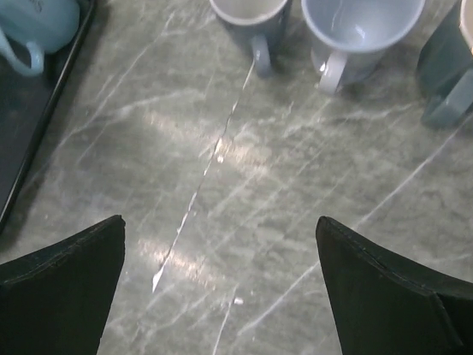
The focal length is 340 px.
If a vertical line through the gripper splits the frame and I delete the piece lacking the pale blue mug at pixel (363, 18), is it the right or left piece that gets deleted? Left
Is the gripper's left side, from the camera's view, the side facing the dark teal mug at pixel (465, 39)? No
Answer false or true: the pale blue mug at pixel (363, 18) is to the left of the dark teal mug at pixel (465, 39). True
